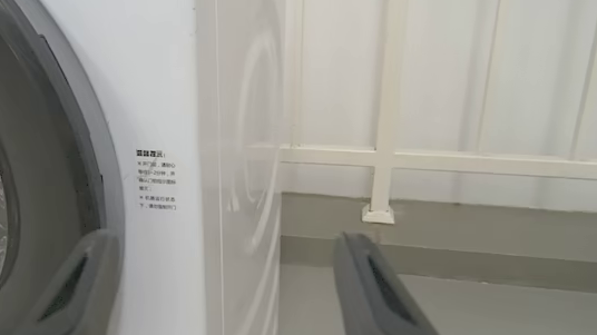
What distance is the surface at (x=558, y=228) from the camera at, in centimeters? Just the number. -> 135
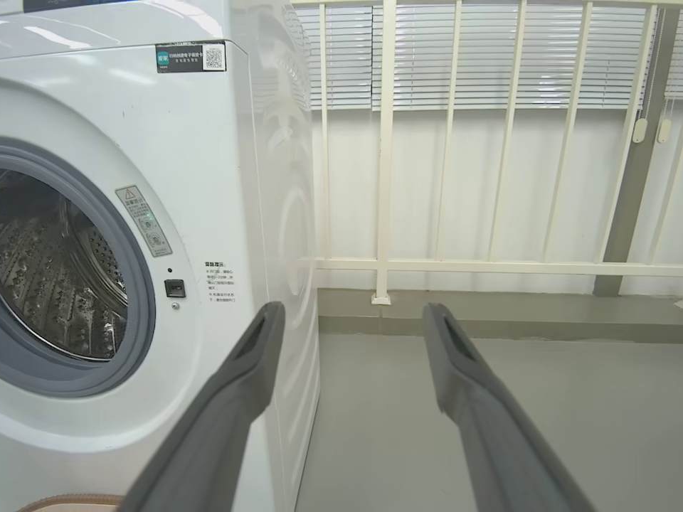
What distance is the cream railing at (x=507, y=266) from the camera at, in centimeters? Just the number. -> 129
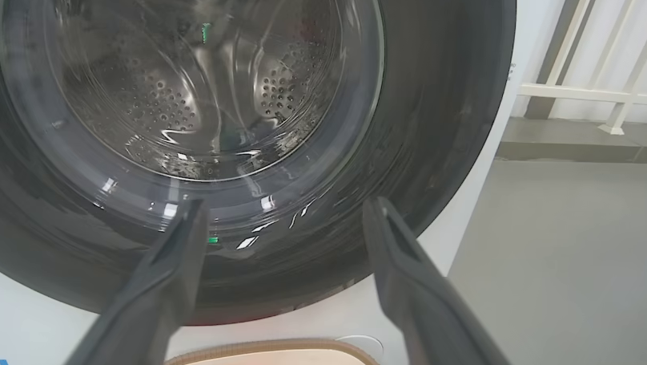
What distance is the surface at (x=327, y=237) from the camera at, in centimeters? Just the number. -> 39
